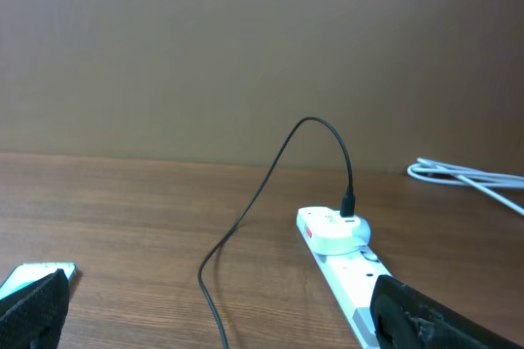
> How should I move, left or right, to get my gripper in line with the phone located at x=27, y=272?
left
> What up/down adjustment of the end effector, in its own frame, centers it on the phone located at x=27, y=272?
down: 169mm
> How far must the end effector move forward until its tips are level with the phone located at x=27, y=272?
193mm
